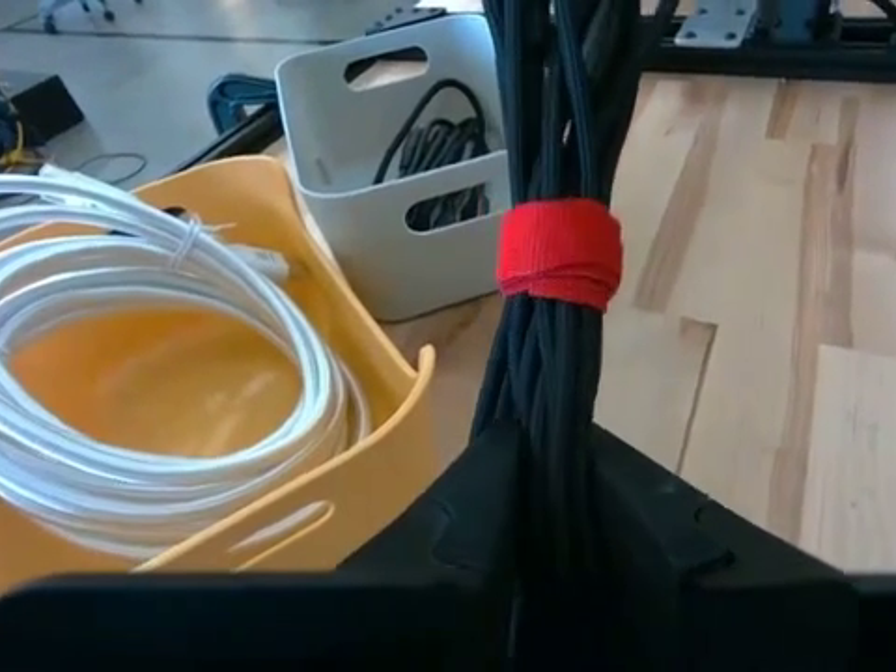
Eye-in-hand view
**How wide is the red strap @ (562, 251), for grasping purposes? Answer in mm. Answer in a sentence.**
The span of the red strap @ (562, 251) from edge to edge is 20 millimeters.

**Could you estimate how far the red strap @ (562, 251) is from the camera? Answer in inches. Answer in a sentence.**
The depth of the red strap @ (562, 251) is 3.6 inches.

